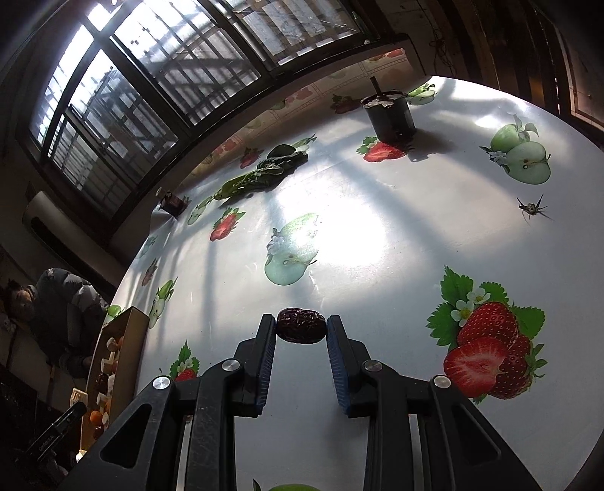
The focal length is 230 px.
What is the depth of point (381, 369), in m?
0.077
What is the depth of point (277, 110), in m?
0.481
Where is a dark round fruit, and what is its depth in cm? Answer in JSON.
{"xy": [301, 326], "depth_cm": 11.4}
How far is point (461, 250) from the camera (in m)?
0.134
